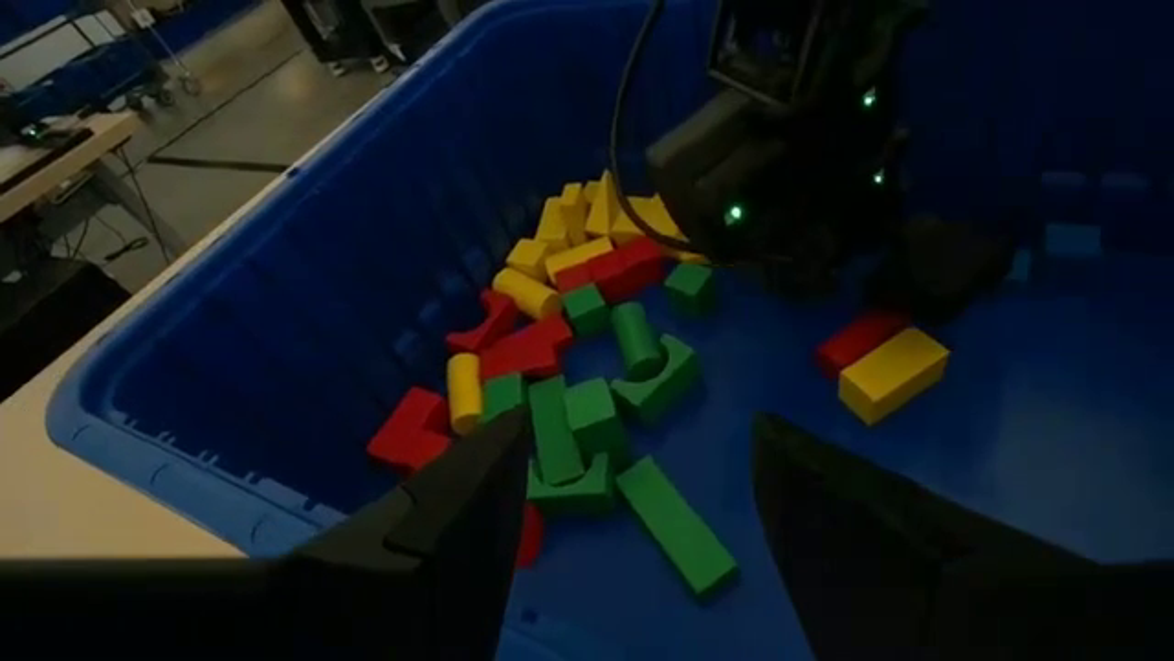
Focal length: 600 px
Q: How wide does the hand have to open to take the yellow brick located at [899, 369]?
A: It measures about 0.037 m.
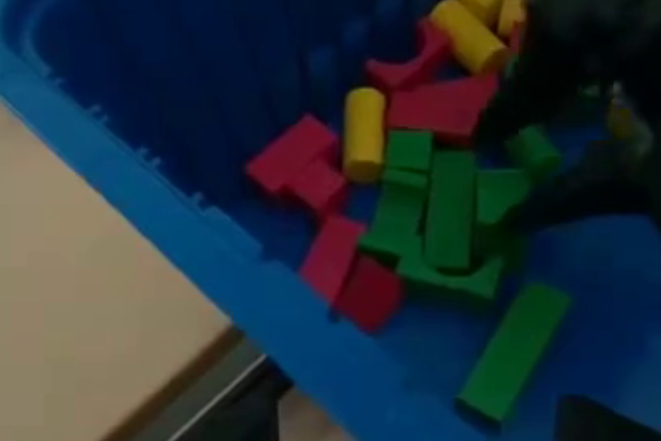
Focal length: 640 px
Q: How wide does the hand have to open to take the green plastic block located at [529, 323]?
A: It measures about 0.029 m.
